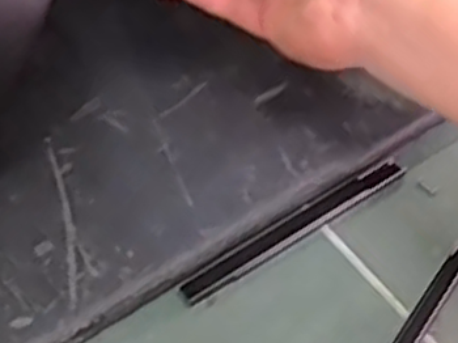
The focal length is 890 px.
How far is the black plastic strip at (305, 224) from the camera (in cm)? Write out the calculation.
Edge pixels: (182, 297), (397, 163)
Actual size ≈ 13.1 cm
Apparent size = √((397 − 182)² + (297 − 163)²) = 253 px
Depth = focal length × actual size ÷ apparent size = 890 × 13.1 ÷ 253 = 46.1 cm
